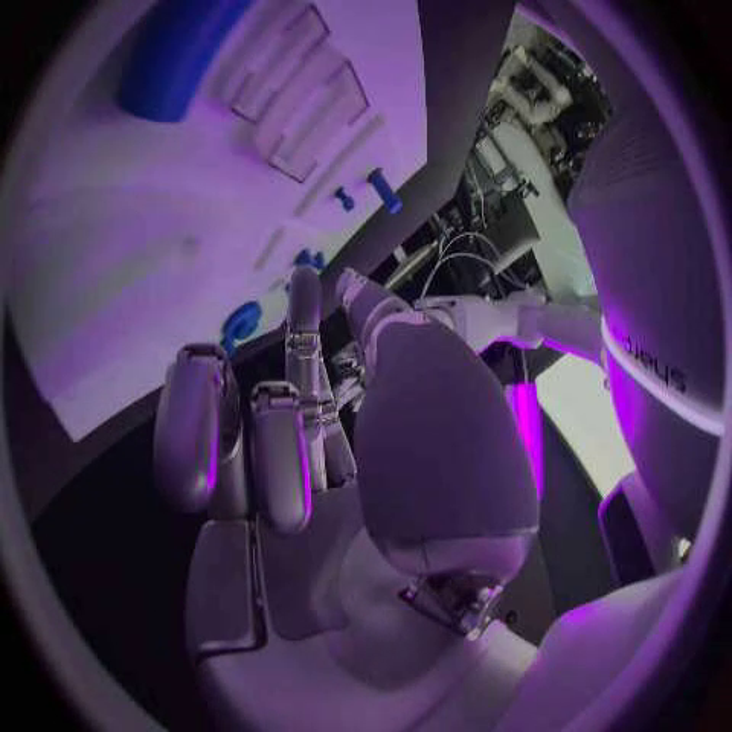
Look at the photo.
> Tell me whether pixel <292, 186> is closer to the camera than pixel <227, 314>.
Yep
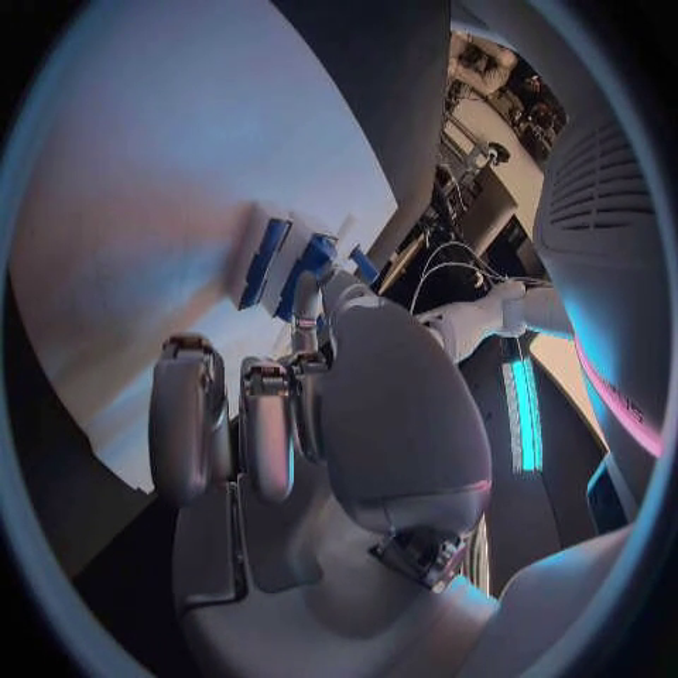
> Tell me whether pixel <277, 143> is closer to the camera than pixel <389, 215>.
Yep
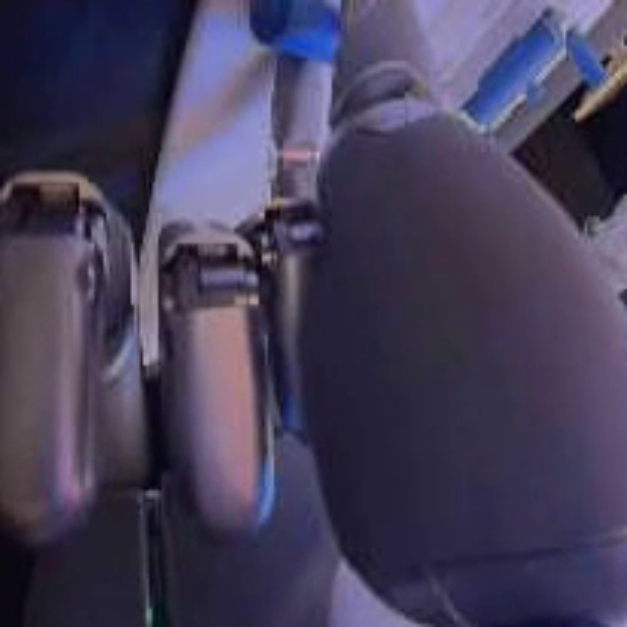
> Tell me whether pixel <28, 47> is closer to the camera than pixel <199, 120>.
Yep
